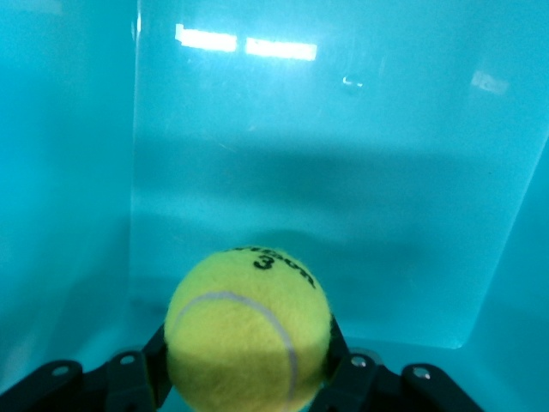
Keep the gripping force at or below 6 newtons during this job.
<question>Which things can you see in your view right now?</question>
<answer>Tennis ball, blue bin, black gripper fingers</answer>
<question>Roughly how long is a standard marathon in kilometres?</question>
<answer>About 42 kilometres</answer>
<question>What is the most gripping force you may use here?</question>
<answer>6 newtons</answer>
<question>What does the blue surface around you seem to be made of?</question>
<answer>Smooth, shiny plastic</answer>
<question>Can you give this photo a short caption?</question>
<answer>Gripper holding a ball over a bin</answer>
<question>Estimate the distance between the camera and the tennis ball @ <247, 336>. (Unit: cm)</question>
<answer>Approx. 10.7 cm.</answer>
